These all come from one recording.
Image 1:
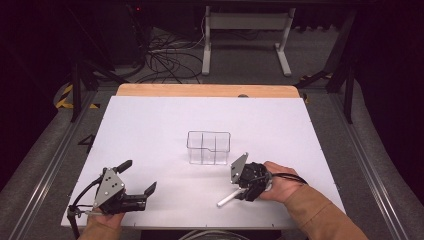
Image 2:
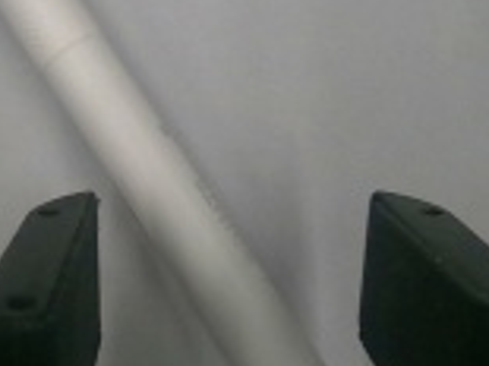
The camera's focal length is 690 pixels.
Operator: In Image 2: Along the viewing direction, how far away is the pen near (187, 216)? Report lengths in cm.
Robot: 11.2 cm
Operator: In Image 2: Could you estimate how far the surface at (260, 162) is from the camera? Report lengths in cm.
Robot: 12.8 cm
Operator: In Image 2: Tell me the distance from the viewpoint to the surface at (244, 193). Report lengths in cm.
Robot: 12.7 cm
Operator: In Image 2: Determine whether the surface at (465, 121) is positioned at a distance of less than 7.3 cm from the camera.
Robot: no
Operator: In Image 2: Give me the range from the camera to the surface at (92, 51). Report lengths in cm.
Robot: 11.3 cm
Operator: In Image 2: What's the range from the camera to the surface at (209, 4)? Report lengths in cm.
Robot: 12.8 cm
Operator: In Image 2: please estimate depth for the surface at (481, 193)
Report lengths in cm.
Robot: 13.4 cm
